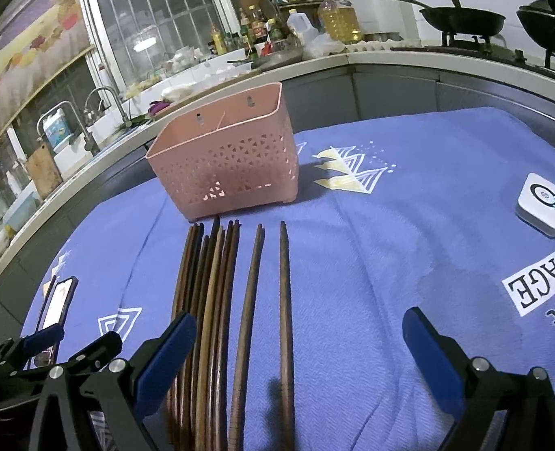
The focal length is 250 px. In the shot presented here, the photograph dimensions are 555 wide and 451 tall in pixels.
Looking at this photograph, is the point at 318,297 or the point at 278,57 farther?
the point at 278,57

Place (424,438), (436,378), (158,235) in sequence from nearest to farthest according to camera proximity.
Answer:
(436,378)
(424,438)
(158,235)

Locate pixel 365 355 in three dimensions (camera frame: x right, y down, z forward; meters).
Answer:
(0.056, 0.084, 0.139)

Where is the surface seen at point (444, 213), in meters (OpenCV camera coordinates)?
(0.160, -0.014, 0.203)

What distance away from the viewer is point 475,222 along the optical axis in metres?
0.18

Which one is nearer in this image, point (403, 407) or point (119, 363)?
point (119, 363)

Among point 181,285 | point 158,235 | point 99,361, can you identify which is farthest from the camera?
point 158,235

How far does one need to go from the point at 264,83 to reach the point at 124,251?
64.8 cm

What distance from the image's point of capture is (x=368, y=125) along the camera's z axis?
412 mm

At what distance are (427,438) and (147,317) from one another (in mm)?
259

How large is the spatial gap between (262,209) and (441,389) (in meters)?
0.25

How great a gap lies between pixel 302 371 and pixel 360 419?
0.05m

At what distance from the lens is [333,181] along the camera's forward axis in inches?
11.38

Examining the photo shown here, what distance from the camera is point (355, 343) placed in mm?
148

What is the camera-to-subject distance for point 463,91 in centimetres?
41.7

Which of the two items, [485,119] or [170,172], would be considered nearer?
[170,172]

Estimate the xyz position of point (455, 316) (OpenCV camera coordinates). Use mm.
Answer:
(123, 62, 134)

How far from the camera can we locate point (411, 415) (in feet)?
0.33

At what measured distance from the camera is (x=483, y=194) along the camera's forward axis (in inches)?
8.02

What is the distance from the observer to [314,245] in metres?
0.22

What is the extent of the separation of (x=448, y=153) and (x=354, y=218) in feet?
0.62

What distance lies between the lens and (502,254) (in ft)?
0.49

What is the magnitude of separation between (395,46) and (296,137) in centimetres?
63.8
